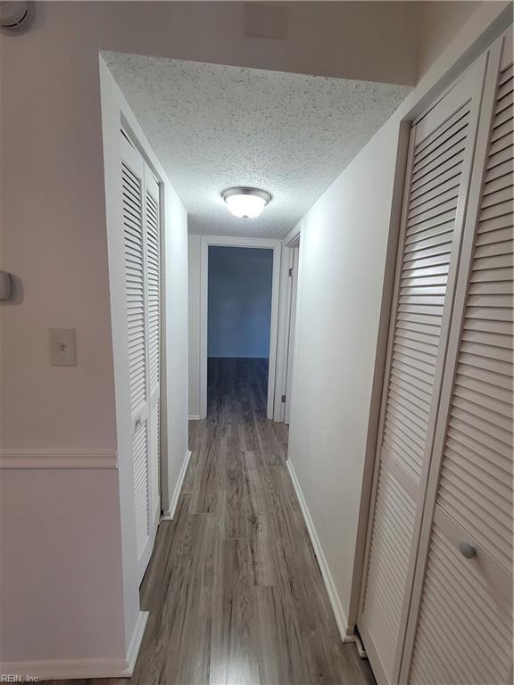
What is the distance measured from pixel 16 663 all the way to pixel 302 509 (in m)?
1.57

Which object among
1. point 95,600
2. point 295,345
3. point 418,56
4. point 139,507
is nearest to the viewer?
point 418,56

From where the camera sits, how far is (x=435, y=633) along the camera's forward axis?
0.79 metres

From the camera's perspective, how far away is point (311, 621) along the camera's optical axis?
1.35m

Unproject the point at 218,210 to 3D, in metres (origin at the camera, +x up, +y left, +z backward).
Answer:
(1.01, 0.30, -2.24)

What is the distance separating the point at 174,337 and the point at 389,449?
4.83ft

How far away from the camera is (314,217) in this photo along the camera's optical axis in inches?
78.7

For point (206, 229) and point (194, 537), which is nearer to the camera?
point (194, 537)

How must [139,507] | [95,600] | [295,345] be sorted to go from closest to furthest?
[95,600] < [139,507] < [295,345]

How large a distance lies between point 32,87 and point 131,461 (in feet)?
4.17

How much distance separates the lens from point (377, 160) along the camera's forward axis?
113cm

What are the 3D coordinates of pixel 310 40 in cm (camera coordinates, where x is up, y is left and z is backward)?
(91, -16, -87)

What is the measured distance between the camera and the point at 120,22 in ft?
2.73

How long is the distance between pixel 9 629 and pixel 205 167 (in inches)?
82.5

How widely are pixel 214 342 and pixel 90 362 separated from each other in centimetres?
552

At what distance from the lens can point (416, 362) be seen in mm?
922

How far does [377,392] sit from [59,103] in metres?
1.41

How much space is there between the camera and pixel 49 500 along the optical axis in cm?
101

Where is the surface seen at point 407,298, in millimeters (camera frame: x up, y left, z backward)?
(151, -513, -989)

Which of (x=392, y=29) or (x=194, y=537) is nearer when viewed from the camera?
(x=392, y=29)

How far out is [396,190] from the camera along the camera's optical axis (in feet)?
3.33

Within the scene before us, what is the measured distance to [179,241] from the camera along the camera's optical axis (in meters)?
2.11
